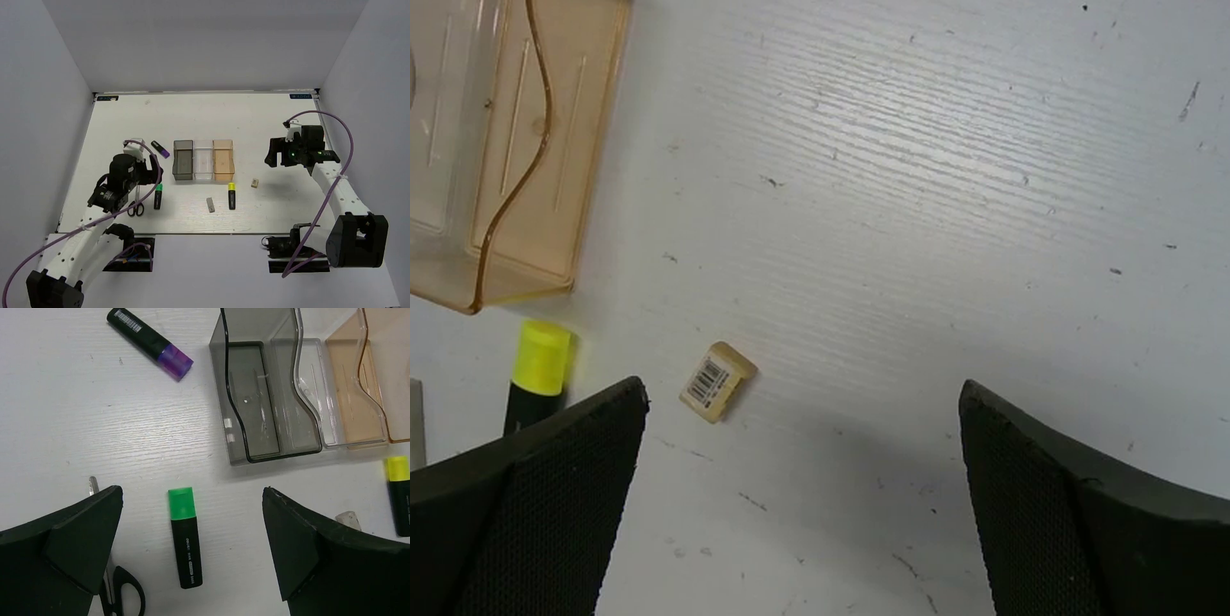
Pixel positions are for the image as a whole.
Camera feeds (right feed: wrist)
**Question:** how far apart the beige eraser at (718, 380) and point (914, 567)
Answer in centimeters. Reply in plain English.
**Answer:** Around 12.7 centimetres, point to point.

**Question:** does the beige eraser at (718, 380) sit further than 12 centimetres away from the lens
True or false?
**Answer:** true

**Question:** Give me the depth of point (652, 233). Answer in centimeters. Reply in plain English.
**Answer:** I'd estimate 27.6 centimetres.

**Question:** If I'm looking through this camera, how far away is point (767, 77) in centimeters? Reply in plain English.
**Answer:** Its depth is about 25.5 centimetres.

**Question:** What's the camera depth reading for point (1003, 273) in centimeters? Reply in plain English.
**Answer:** Point (1003, 273) sits about 23.9 centimetres away.

